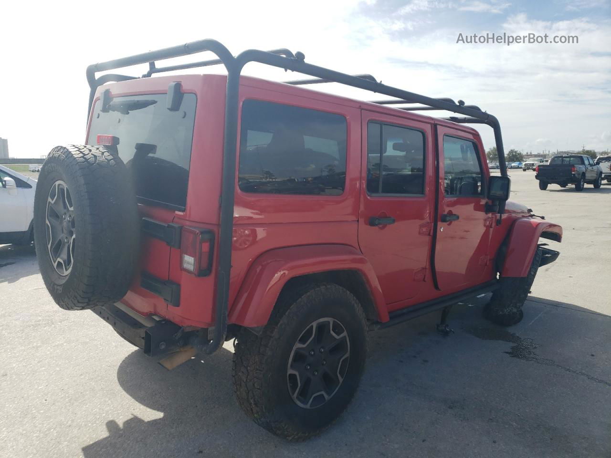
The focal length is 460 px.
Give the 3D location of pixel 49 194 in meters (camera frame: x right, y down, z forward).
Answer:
(-1.52, -0.20, 2.74)

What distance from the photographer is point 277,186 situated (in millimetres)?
2646

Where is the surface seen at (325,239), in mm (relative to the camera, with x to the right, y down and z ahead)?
(127, 67, 2898)

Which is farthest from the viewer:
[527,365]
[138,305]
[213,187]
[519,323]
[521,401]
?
[519,323]

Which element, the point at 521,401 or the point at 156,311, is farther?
the point at 521,401

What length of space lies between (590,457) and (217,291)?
236 centimetres

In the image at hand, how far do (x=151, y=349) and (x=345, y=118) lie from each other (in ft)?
5.99

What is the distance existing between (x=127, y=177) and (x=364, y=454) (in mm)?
2059

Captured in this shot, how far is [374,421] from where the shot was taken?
302 centimetres

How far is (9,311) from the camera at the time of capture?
4824mm

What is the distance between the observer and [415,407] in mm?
3207

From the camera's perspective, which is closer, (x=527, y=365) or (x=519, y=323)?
(x=527, y=365)

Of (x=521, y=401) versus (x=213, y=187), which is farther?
(x=521, y=401)

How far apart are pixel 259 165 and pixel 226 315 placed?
83 centimetres

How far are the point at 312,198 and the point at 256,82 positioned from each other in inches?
29.3

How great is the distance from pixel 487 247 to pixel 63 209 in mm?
3651

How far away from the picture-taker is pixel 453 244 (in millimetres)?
4000

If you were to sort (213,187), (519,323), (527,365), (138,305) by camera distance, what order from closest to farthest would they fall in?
1. (213,187)
2. (138,305)
3. (527,365)
4. (519,323)

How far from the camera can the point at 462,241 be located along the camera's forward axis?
4102 millimetres

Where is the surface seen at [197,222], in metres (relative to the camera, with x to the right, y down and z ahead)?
(-0.55, -0.03, 2.38)

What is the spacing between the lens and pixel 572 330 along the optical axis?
187 inches

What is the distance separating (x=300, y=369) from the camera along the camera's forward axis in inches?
109

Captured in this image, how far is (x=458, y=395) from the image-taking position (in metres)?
3.39
